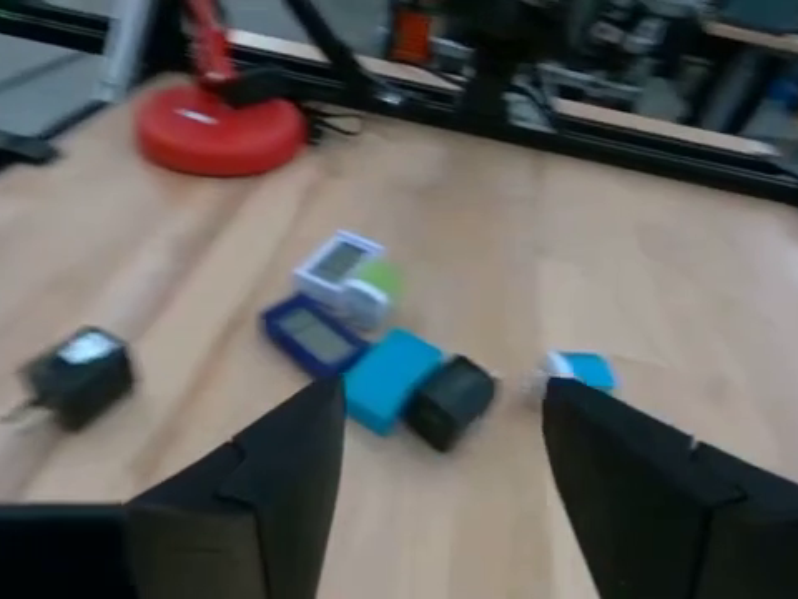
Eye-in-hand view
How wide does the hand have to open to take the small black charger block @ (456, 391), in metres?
Just about 0.031m.
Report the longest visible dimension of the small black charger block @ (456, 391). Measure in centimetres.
I'd say 4.7cm.
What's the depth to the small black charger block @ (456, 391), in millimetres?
Approximately 271mm.
